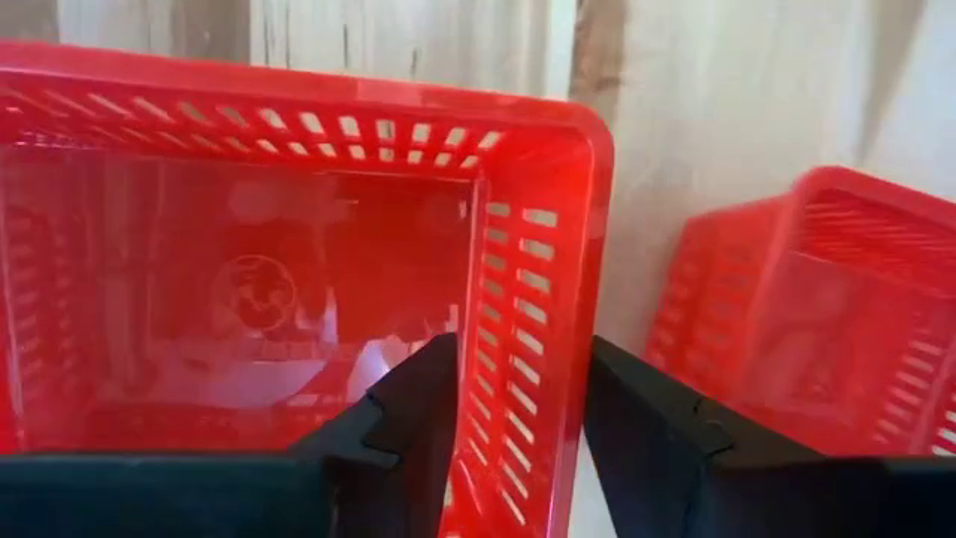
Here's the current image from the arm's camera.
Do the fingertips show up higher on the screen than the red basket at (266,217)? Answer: No.
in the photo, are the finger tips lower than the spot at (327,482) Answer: No.
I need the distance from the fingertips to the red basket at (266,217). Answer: 7.9 centimetres.
